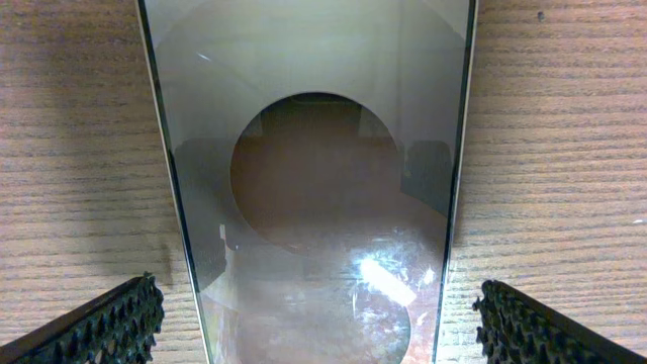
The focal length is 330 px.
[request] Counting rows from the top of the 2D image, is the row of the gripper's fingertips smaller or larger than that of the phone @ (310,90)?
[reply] larger
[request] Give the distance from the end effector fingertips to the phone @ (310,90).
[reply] 6 centimeters
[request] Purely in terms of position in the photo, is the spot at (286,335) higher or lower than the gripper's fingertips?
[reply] lower
